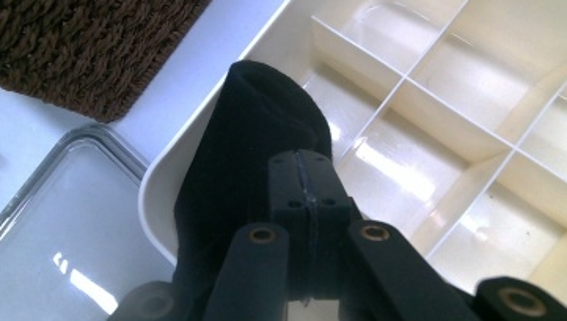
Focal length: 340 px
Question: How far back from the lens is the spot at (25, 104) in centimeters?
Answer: It's about 25.5 centimetres away.

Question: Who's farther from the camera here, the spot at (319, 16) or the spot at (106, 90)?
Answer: Looks like the spot at (106, 90).

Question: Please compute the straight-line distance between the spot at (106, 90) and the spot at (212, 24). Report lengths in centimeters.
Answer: It comes to 8.6 centimetres.

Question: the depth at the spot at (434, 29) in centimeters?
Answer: Around 21.2 centimetres.

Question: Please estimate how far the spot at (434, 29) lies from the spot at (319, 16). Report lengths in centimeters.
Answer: Around 7.8 centimetres.

